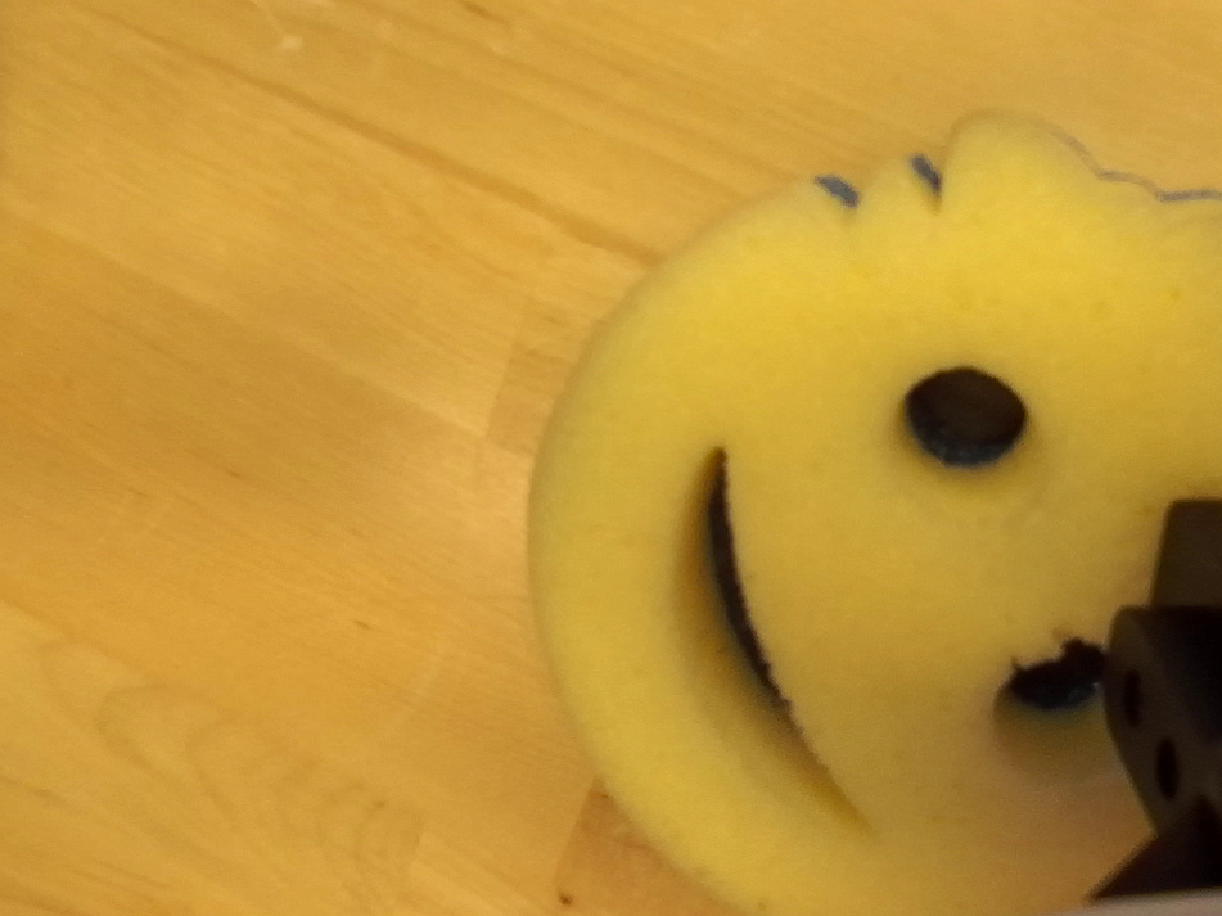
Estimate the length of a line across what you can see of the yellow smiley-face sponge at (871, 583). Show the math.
Physical size ≈ 10.2 cm
Edge pixels: (708, 891), (1096, 162)
Apparent size = √((1096 - 708)² + (891 - 162)²) = 826 px
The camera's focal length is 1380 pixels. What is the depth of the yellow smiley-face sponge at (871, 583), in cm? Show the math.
Distance from the camera = focal length × physical size / apparent size = 1380 × 10.2 / 826 = 17.0 cm
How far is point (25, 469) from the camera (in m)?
0.240
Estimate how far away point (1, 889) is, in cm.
27.6
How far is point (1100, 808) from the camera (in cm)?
16.8
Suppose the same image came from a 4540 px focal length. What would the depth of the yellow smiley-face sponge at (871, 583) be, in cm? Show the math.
Distance from the camera = focal length × physical size / apparent size = 4540 × 10.2 / 826 = 56.1 cm
